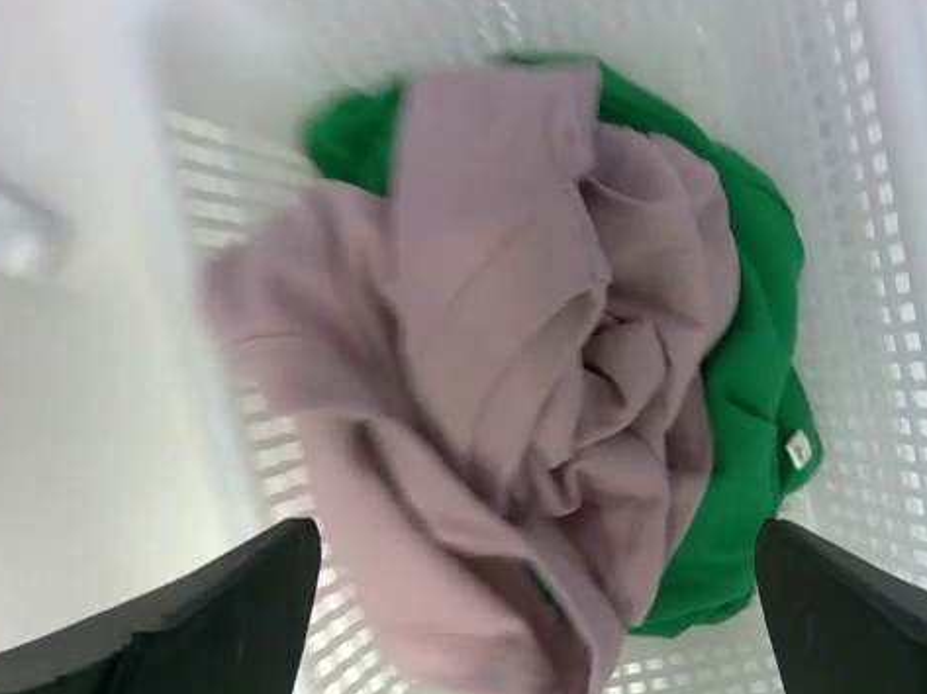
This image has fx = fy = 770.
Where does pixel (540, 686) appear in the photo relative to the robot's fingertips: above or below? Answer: Below.
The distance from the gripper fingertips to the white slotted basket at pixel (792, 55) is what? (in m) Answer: 0.240 m.
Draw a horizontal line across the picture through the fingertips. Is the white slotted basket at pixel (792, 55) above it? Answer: Yes.
